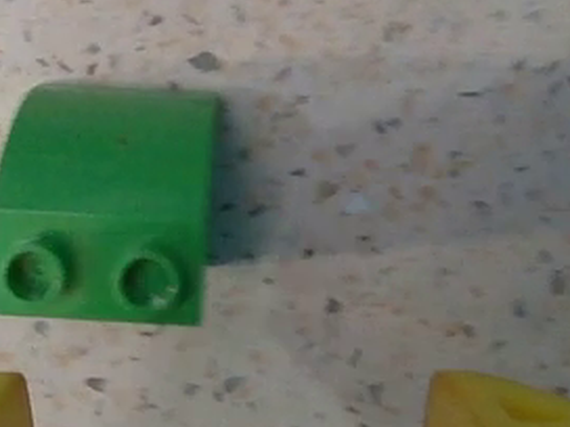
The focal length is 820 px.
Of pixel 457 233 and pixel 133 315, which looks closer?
pixel 133 315

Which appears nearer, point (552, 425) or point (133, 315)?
point (552, 425)

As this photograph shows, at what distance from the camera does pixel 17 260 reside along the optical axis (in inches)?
4.55

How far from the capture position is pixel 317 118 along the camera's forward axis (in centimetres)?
14.2

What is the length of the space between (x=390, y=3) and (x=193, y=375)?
0.075 meters

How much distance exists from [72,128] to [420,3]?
0.062 m

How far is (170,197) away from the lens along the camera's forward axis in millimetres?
118

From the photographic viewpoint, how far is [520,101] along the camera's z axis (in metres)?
0.143

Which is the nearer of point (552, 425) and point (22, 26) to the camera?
point (552, 425)

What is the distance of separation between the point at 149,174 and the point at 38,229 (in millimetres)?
18

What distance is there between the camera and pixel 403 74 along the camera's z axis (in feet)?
0.462

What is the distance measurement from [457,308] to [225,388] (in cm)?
4.4

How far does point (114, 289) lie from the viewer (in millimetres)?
114

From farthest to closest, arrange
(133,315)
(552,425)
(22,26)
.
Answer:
1. (22,26)
2. (133,315)
3. (552,425)

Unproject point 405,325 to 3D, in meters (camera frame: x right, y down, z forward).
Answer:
(0.021, 0.019, 0.151)

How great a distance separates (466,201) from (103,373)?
0.072 m

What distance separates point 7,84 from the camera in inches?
5.46

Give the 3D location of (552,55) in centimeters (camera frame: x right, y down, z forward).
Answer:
(4.5, -2.7, 14.1)

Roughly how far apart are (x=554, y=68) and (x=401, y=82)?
2.6cm

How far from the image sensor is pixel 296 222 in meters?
0.146

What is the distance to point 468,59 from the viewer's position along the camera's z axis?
0.462 feet

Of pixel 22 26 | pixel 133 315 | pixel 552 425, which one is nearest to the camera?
pixel 552 425

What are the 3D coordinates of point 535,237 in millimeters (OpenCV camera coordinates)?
(43, 4, 148)
